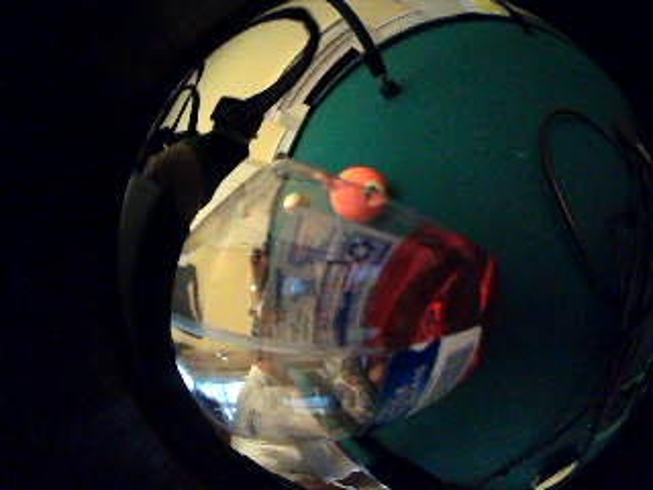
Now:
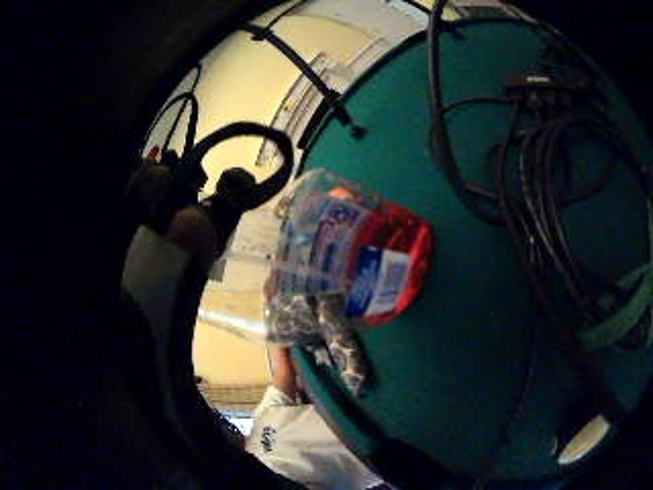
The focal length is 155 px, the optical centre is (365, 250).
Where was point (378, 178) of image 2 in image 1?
[427, 162]
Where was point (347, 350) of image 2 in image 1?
[354, 387]
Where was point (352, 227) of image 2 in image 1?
moved
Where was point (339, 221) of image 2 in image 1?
moved
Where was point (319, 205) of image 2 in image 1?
moved
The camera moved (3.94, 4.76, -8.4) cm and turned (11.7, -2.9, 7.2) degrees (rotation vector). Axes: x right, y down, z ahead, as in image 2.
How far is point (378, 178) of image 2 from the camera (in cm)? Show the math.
Same point in image 1: (427, 162)
Lens distortion: too large to triangulate
Depth by eye ≈ 23.4 cm
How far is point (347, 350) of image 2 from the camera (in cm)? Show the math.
Same point in image 1: (354, 387)
Lens distortion: too large to triangulate
Depth by eye ≈ 18.9 cm
